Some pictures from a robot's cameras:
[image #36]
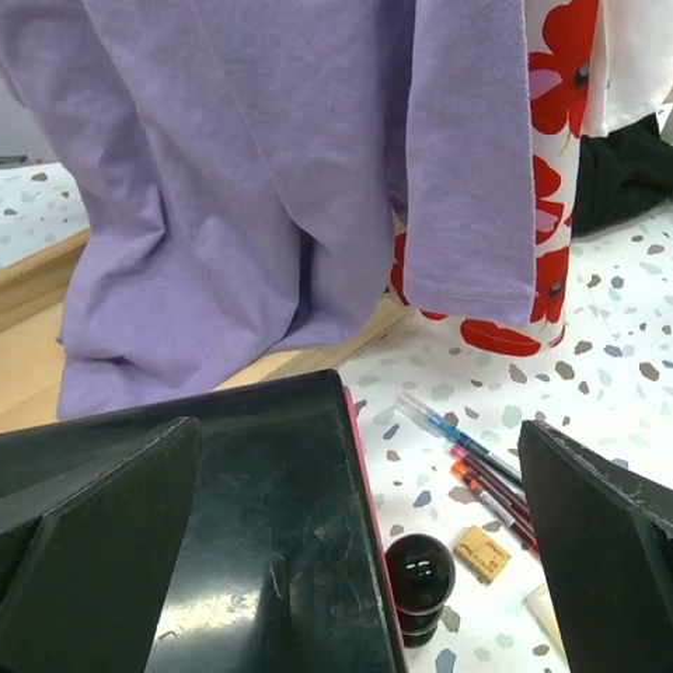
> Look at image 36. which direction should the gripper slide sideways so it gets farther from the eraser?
left
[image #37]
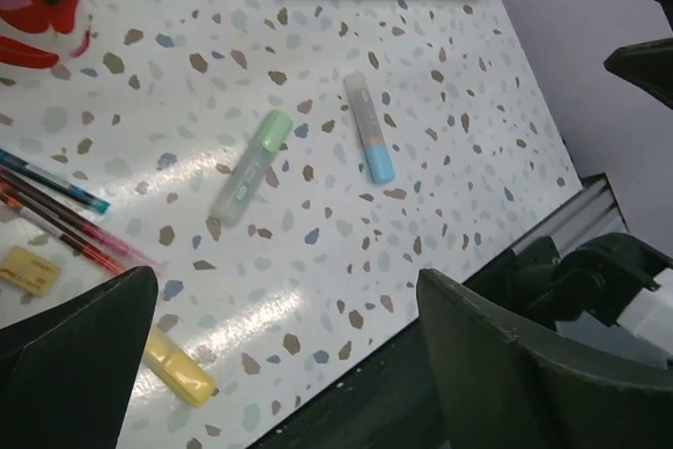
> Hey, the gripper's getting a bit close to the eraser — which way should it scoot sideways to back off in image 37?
right
